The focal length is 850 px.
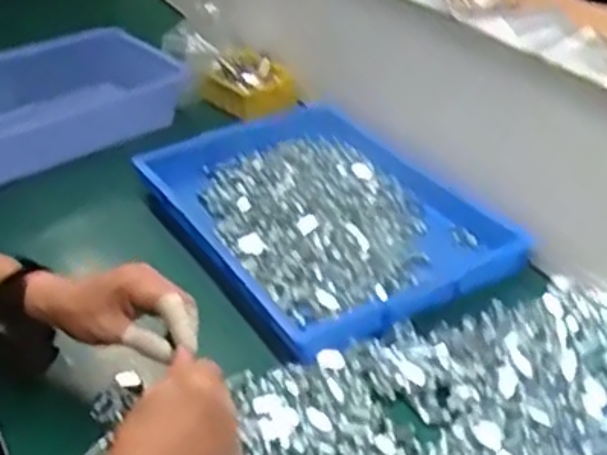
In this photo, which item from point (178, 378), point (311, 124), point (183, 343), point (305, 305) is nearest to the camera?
point (178, 378)

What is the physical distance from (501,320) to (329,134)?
0.440 m

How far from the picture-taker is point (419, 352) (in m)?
0.794

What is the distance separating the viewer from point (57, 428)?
992 mm

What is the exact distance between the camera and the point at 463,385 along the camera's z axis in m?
0.753

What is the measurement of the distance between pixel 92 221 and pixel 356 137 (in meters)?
0.379

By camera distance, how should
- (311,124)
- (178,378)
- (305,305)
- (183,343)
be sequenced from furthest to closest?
1. (311,124)
2. (305,305)
3. (183,343)
4. (178,378)

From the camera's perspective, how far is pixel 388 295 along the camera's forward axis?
867 millimetres

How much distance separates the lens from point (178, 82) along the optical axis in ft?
4.055

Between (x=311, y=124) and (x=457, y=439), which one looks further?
(x=311, y=124)

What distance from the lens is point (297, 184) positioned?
105.1cm

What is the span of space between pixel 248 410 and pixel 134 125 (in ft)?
2.056

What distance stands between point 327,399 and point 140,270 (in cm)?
19.5

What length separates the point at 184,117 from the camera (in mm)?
1276

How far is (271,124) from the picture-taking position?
1.181m

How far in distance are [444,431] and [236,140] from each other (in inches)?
21.74

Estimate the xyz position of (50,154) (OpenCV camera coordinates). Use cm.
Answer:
(-34.4, -9.9, 117.1)

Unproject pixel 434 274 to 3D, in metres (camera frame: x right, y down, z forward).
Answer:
(0.137, 0.049, 0.890)

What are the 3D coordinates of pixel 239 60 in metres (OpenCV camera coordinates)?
(-0.096, -0.251, 1.281)

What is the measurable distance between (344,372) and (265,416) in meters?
0.095

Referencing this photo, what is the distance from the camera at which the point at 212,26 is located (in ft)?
4.262

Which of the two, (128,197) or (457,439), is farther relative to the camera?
(128,197)

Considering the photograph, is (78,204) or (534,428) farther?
(78,204)
